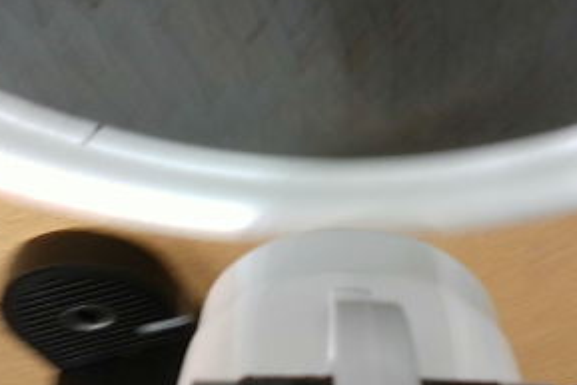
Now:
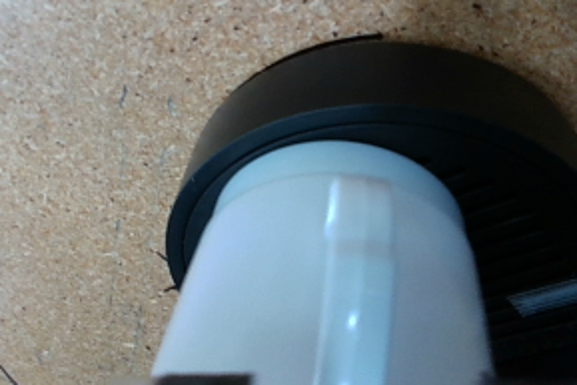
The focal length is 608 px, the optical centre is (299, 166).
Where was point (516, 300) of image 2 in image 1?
[141, 327]
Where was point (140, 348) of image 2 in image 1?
out of view
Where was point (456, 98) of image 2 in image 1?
[117, 262]
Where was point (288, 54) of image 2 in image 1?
[58, 230]
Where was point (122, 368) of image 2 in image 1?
out of view
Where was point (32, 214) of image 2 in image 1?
out of view
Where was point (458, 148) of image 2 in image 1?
[115, 279]
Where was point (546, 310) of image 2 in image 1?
[152, 331]
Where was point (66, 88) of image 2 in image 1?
out of view
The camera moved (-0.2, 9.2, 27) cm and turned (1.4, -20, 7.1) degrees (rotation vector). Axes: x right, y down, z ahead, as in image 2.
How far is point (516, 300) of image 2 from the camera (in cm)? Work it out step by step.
In image 1: (141, 327)
Lens distortion: small
With the camera's turn undone = (141, 327) rotated by (-1.4, 20, -7.1) degrees = (378, 344)
Parallax in x = 378 - 516 = -138 px
Pixels from centre = 378 - 299 = 79 px
Depth = (focal length * move right - pixels from centre * move ahead) / parallax = (608 * (-0.2) - 79 * 27) / (-138) = (-121.6 - 2133) / (-138) = -2254.6 / (-138) = 16.3 cm
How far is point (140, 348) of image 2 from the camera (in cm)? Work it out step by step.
In image 1: out of view, so can't triangulate
Depth by eye: about 26.3 cm
